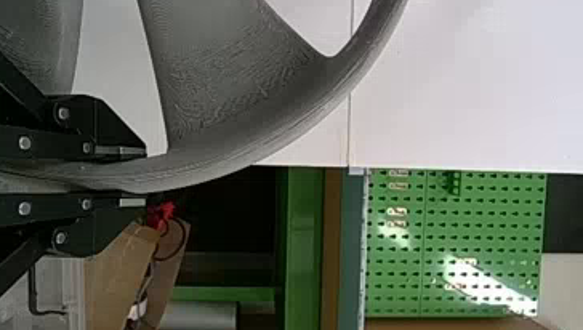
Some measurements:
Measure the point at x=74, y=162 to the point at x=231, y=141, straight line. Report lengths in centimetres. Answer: 5.9 centimeters
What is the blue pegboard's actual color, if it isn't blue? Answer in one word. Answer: Green
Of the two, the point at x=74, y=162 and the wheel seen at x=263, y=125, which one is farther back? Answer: the wheel seen at x=263, y=125
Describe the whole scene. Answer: A black gripper reaches in from the left beside a large gray, curved, spoked object that looks like a wheel. Behind it is a plain white surface, and below that are a panel full of holes, some dark areas and a piece of brown cardboard-like material.
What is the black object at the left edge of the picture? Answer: It is a black mechanical gripper with two jaws.
